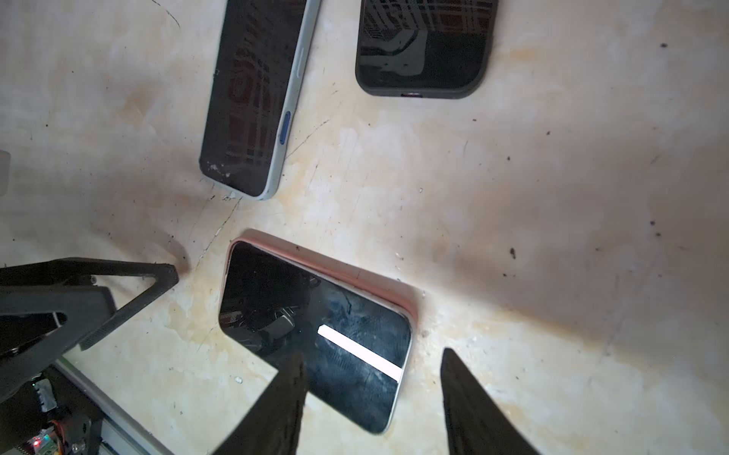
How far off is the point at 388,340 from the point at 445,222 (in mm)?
75

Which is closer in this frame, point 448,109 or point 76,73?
point 448,109

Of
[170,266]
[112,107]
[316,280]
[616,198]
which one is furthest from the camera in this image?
[112,107]

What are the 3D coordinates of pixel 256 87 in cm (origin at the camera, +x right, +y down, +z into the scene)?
(-8.0, -8.9, 17.9)

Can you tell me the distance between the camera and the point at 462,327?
14.6cm

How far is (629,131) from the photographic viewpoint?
0.116 metres

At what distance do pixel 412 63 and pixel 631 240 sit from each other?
13.4 centimetres

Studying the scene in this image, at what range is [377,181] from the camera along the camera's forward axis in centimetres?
16.1

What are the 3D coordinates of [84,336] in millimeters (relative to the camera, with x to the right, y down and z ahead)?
(-141, 53, 126)

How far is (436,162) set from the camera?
0.148 m

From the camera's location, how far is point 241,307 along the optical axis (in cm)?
19.5

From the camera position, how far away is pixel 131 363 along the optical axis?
0.862 ft

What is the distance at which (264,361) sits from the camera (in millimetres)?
189

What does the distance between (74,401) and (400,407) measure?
37.9cm

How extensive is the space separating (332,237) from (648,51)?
0.180 metres

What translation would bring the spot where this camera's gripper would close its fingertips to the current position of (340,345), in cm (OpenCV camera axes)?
(-1.7, 2.4, 7.2)

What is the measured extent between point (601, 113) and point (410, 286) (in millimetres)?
124

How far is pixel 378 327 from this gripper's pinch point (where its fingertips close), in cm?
6.3

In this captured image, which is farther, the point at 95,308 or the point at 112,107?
the point at 112,107

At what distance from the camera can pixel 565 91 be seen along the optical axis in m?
0.124

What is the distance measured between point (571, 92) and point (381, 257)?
0.414ft

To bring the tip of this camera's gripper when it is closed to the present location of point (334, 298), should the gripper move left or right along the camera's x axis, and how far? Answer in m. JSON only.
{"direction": "left", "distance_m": 0.022}

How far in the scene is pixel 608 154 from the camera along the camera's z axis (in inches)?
4.70

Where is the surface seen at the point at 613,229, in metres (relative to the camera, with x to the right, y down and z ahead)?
(0.114, 0.003, 0.119)

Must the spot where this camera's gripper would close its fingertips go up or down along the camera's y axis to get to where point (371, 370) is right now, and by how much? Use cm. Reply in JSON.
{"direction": "down", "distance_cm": 3.6}

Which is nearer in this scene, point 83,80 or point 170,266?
point 170,266

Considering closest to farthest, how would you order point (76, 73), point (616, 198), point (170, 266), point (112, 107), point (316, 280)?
point (616, 198), point (316, 280), point (170, 266), point (112, 107), point (76, 73)
